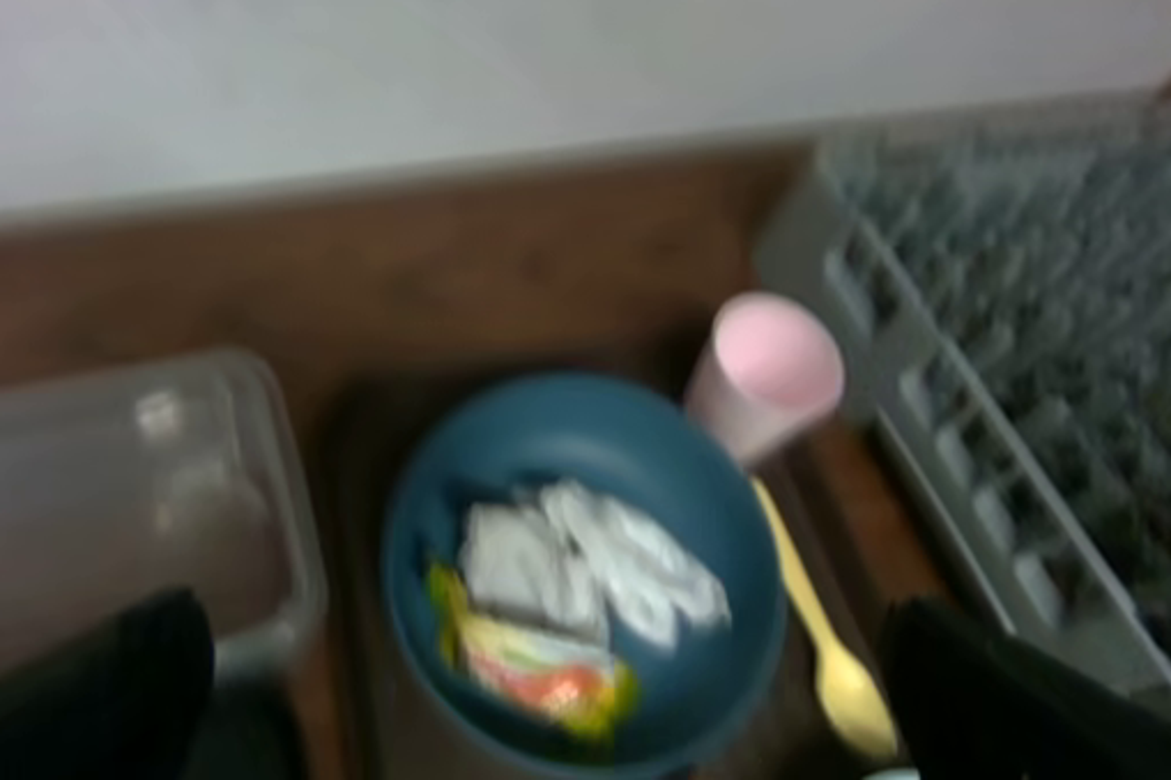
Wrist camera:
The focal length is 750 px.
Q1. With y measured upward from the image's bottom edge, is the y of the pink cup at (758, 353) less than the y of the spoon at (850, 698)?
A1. no

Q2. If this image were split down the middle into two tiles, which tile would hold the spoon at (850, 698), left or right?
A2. right

